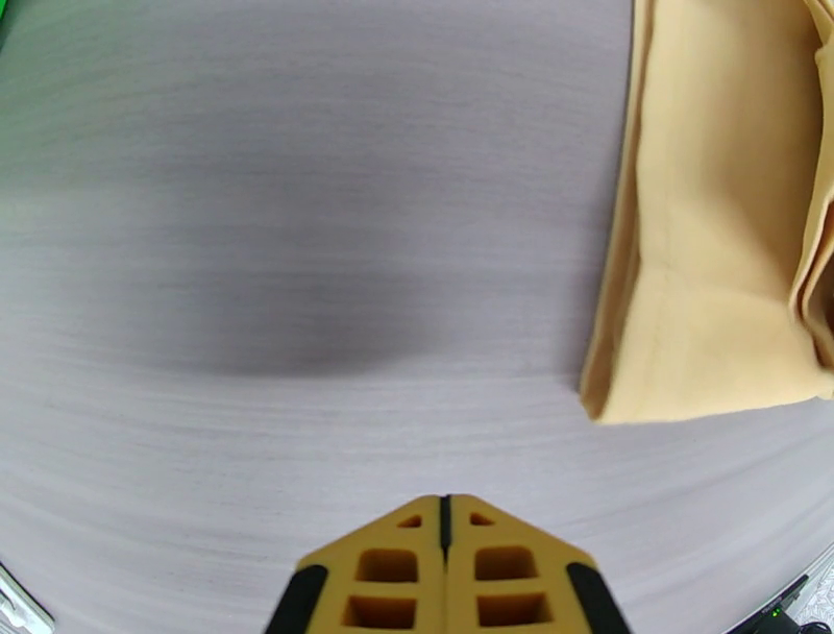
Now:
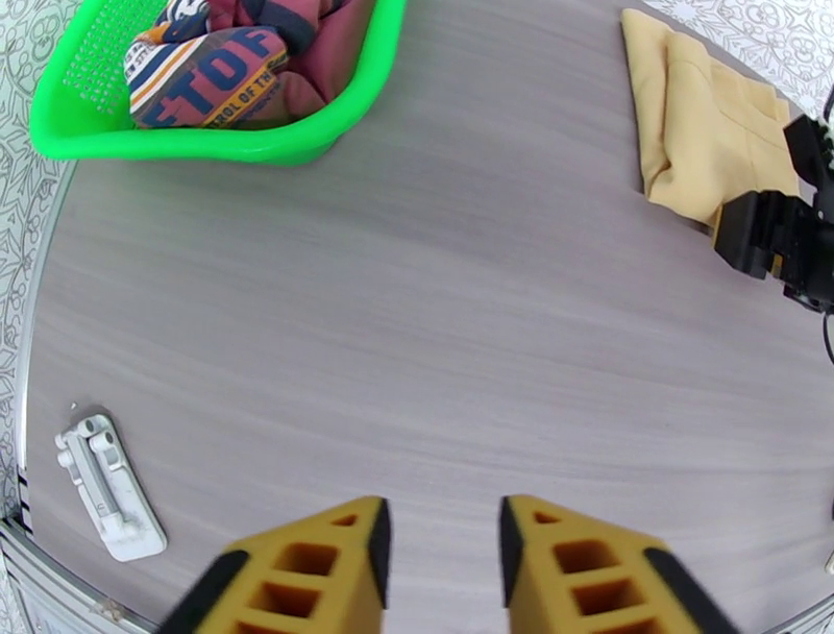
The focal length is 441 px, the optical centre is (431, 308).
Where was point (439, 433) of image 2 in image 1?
[222, 521]
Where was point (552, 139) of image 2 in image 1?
out of view
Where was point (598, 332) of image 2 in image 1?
[533, 271]
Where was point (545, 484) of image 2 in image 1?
hidden
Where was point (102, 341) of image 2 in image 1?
out of view
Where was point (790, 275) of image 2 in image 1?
moved
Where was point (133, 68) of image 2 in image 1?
out of view
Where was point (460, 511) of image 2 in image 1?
hidden
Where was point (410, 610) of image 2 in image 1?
out of view
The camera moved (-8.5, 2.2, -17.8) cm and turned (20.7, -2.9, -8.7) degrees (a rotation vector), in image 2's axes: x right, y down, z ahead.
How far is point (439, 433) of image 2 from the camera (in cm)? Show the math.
In image 1: (222, 521)
Lens distortion: too large to triangulate
Depth ≈ 27.4 cm
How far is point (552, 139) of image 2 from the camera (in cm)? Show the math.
In image 1: out of view, so can't triangulate
Depth ≈ 31.4 cm
